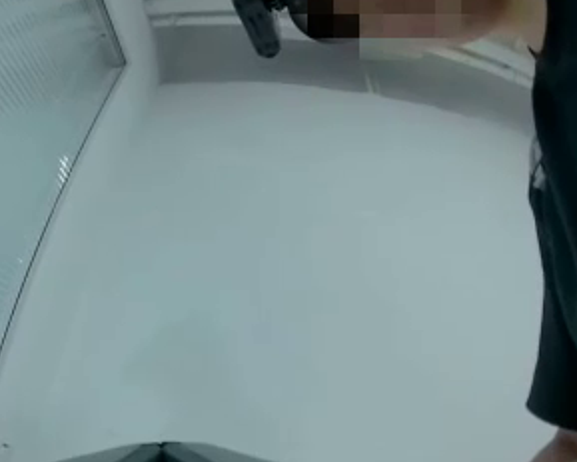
pixel (92, 327) observed depth: 828 mm
distance to pixel (242, 47) minus distance to pixel (258, 237): 675 mm
depth at pixel (76, 183): 833 mm
farther from lens, pixel (10, 99) or pixel (166, 347): pixel (166, 347)
pixel (82, 215) distance from lens: 878 mm
range pixel (76, 183) to pixel (92, 327): 510 mm
